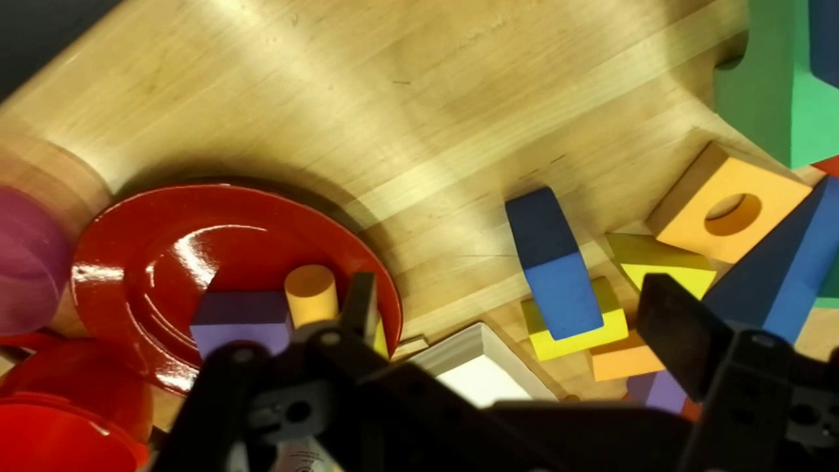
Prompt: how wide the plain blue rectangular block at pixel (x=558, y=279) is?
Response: Roughly 3.5 centimetres.

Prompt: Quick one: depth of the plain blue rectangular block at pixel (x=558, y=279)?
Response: Roughly 29.8 centimetres.

